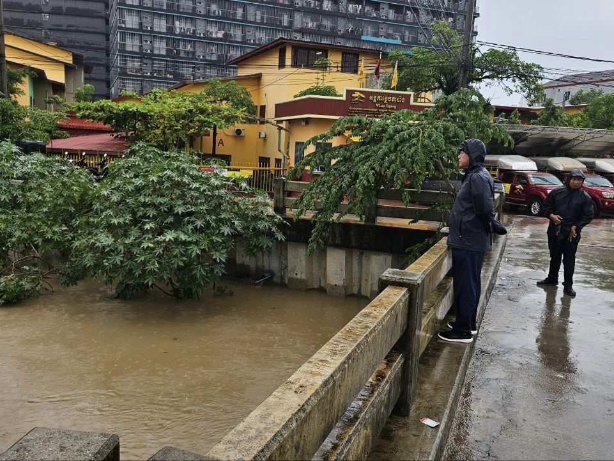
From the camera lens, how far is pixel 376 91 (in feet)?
80.7

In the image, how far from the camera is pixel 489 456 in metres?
3.64

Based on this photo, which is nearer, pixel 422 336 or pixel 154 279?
pixel 422 336

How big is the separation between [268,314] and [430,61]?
2568 cm

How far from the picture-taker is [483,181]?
5.18m

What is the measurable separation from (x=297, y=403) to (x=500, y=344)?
401cm

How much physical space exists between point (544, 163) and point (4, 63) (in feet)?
73.5

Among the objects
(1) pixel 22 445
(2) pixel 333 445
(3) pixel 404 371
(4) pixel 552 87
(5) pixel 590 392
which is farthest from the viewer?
(4) pixel 552 87

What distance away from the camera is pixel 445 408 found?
12.3 ft

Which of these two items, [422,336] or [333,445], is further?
[422,336]

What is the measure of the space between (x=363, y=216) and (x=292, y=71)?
22203 mm

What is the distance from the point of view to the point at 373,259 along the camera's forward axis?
11247 mm

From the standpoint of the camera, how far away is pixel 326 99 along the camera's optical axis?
24.2 m

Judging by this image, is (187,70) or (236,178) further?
(187,70)

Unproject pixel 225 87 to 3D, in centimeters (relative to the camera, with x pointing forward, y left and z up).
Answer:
(3140, 443, 780)

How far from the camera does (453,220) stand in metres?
5.30

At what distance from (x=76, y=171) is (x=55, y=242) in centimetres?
218

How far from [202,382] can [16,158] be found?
844cm

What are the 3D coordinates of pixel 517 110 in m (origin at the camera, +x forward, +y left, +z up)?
(33.41, -11.96, 6.81)

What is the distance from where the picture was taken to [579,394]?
4.66m

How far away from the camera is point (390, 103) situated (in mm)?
24608

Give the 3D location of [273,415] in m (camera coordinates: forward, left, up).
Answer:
(2.09, 0.12, -0.67)

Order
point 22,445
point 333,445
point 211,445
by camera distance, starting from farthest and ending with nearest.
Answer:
point 211,445 > point 333,445 > point 22,445
